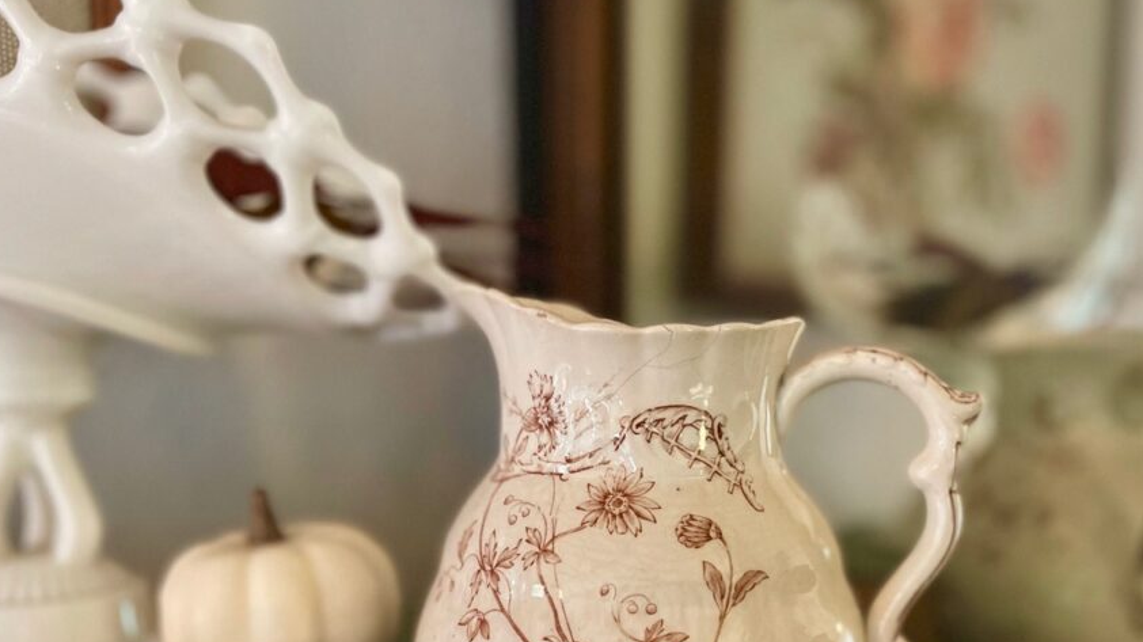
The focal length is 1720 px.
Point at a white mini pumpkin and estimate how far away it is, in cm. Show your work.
Location: (278, 611)
Edge pixels: (162, 633), (398, 588)
Apparent span = sqrt((398 - 162)^2 + (633 - 588)^2) = 240 px
True span: about 7.6 cm
Depth = focal length * true span / apparent span = 1720 * 7.6 / 240 = 54.5 cm
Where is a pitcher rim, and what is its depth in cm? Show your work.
Location: (612, 325)
Edge pixels: (456, 285), (798, 333)
Apparent span = sqrt((798 - 456)^2 + (333 - 285)^2) = 345 px
True span: about 9.8 cm
Depth = focal length * true span / apparent span = 1720 * 9.8 / 345 = 48.9 cm
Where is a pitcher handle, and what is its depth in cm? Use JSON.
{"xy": [922, 474], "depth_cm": 50.0}
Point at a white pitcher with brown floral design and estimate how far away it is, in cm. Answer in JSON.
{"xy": [659, 612], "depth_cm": 46.7}
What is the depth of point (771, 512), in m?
0.495
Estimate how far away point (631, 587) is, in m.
0.469
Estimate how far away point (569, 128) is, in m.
0.688
